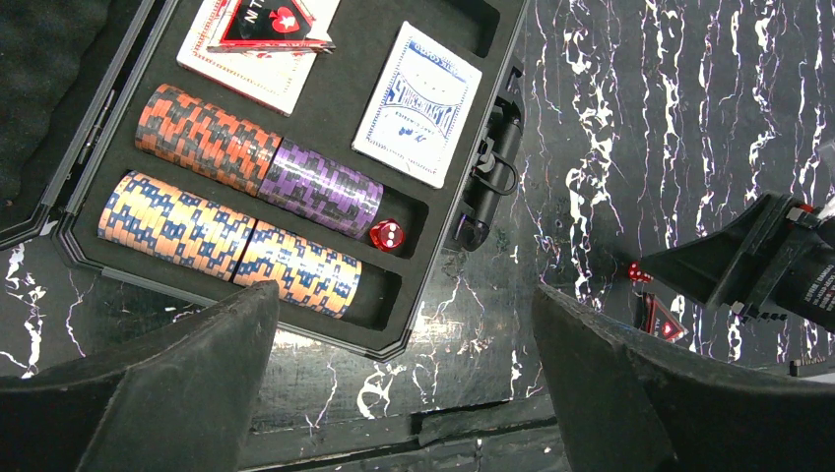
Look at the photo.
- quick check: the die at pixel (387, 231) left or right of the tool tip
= left
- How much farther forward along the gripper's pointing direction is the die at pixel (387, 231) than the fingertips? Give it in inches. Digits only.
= 4.2
